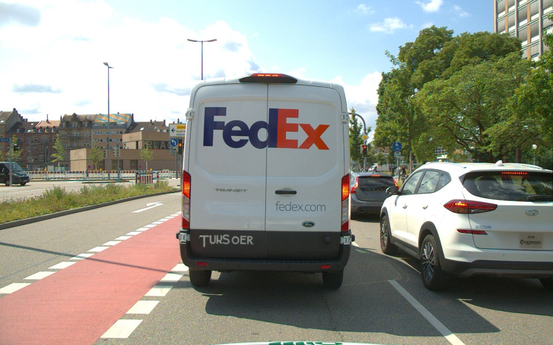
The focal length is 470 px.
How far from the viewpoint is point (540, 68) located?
17.5 meters

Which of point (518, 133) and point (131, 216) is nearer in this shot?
point (131, 216)

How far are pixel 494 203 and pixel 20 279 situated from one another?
6137 millimetres

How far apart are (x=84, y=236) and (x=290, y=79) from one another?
7126 millimetres

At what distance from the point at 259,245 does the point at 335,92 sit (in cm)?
186

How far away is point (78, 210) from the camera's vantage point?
49.7ft

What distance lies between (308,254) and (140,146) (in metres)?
78.9

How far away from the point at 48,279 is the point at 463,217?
5432mm

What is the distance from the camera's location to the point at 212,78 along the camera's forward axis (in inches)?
208

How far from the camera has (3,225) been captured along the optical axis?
1100 cm

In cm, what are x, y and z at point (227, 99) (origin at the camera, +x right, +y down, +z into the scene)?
(-60, -75, 525)

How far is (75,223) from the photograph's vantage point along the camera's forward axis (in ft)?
41.0

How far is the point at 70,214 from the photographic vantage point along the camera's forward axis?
47.4ft

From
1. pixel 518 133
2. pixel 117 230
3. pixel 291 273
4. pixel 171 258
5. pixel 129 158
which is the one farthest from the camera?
pixel 129 158

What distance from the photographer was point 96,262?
7.42 meters

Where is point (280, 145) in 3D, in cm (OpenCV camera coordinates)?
(0, -26, 522)

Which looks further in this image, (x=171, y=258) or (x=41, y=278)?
(x=171, y=258)

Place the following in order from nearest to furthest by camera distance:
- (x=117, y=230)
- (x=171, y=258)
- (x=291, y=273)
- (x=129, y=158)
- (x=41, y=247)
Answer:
(x=291, y=273) → (x=171, y=258) → (x=41, y=247) → (x=117, y=230) → (x=129, y=158)

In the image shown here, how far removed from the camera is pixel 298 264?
5.04m

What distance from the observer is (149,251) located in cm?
866

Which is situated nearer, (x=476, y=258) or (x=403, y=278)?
(x=476, y=258)

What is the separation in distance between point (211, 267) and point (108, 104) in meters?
51.4

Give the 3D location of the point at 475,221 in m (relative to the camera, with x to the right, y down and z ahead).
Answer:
(2.29, 0.59, 5.47)
